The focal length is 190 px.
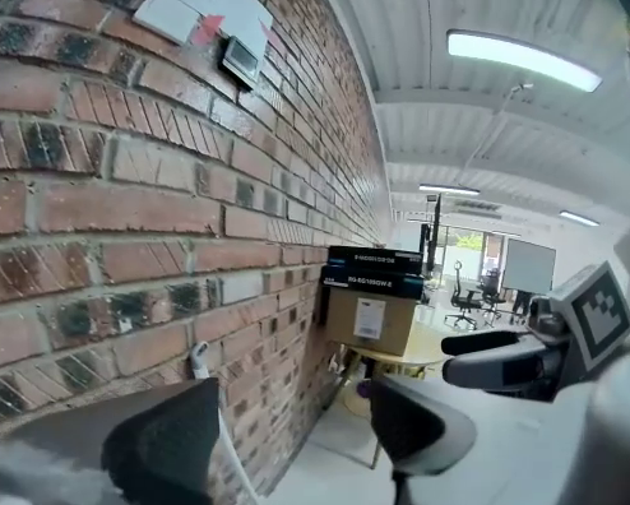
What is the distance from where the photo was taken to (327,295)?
76.4 cm

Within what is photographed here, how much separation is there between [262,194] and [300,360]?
0.575m

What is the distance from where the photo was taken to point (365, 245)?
166.9 centimetres

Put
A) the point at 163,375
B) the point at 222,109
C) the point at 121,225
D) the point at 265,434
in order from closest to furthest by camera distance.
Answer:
the point at 121,225 < the point at 163,375 < the point at 222,109 < the point at 265,434

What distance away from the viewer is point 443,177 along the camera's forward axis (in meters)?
3.597

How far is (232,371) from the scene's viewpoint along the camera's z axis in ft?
1.064

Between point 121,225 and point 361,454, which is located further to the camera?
point 361,454

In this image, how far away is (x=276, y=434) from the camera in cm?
50.1

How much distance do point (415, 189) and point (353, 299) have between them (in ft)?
14.368

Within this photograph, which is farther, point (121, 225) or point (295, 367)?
point (295, 367)

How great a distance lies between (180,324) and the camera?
0.226 metres

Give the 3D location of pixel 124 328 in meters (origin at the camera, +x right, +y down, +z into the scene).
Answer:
(-0.224, 0.082, 0.153)

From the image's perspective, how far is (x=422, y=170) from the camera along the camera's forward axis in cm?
350.3

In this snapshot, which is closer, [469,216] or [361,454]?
[361,454]

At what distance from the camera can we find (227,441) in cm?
23.3

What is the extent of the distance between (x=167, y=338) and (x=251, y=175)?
31.5cm

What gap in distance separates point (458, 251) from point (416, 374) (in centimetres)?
410.3

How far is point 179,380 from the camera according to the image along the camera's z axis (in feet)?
0.699

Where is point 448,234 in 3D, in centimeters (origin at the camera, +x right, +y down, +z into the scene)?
(323.6, -52.6, 432.2)

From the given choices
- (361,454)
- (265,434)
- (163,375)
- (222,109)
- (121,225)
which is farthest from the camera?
(361,454)

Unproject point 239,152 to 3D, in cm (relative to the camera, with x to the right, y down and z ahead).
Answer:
(-13.0, -18.1, 31.4)

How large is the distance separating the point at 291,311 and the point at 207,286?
31.3 centimetres

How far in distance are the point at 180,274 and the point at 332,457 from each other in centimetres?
119.8
